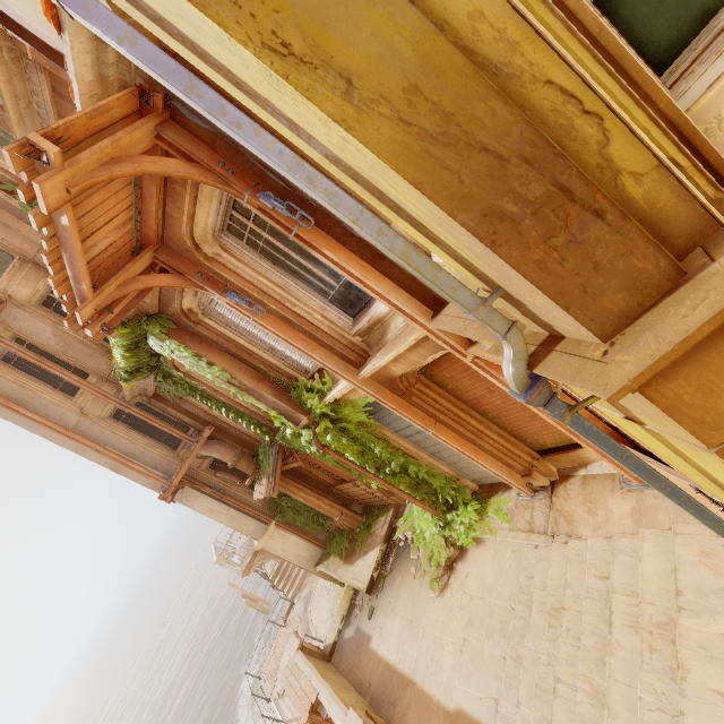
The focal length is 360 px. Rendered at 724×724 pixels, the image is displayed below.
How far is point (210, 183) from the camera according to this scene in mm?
4098

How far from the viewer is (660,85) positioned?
1719 millimetres

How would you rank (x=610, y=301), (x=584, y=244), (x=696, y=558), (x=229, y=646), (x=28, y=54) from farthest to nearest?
1. (x=229, y=646)
2. (x=28, y=54)
3. (x=696, y=558)
4. (x=610, y=301)
5. (x=584, y=244)

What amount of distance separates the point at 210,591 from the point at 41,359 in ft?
247

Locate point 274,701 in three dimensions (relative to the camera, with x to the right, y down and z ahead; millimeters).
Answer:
(-3799, 14732, 15688)

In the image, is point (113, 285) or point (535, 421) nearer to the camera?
point (113, 285)

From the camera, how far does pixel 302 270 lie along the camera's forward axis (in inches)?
231

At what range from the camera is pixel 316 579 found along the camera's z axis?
1839 cm

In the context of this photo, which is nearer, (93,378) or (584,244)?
(584,244)

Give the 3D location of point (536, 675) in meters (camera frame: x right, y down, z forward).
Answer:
(2.55, 4.57, 5.27)

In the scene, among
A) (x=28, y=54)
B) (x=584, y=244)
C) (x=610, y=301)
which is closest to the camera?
(x=584, y=244)

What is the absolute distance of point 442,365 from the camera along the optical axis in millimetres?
6430

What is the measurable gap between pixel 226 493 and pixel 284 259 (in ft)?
36.4

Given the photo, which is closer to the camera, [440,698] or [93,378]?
[440,698]

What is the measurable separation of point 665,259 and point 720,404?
90 centimetres

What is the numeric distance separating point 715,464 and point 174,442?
14869 mm

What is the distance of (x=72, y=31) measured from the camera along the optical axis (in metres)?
3.09

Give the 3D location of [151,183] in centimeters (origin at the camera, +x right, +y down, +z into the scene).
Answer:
(-274, -231, 470)

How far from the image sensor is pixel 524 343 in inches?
97.7

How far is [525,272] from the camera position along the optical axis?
6.25ft

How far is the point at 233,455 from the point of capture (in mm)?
11820

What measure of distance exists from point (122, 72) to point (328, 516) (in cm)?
1375

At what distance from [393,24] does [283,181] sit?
2.99m
